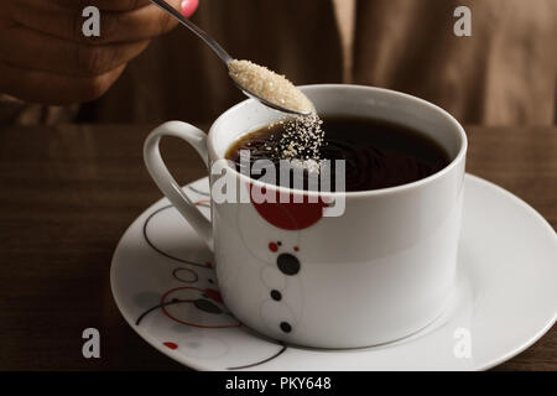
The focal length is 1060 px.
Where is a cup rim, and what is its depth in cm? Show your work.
Pixel: (350, 193)
Opposite edges: (209, 151), (467, 144)
Apparent span = √((467 - 209)² + (151 - 144)²) = 258 px
Actual span ≈ 8.3 cm
Depth = focal length × actual span / apparent span = 1060 × 8.3 / 258 = 34.1 cm
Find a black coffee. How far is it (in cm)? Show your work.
Pixel: (358, 151)
Opposite edges: (234, 144), (449, 161)
Apparent span = √((449 - 234)² + (161 - 144)²) = 216 px
Actual span ≈ 7.5 cm
Depth = focal length × actual span / apparent span = 1060 × 7.5 / 216 = 36.8 cm
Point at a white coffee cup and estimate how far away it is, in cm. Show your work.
Pixel: (332, 253)
Opposite edges: (166, 196), (456, 250)
Apparent span = √((456 - 166)² + (250 - 196)²) = 295 px
Actual span ≈ 9.3 cm
Depth = focal length × actual span / apparent span = 1060 × 9.3 / 295 = 33.4 cm
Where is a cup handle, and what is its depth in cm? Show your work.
Pixel: (170, 181)
Opposite edges: (164, 124), (211, 250)
Apparent span = √((211 - 164)² + (250 - 124)²) = 134 px
Actual span ≈ 4.8 cm
Depth = focal length × actual span / apparent span = 1060 × 4.8 / 134 = 38.0 cm
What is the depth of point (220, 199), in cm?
33.9
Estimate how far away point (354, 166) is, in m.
0.355
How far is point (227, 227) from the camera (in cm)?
34.1
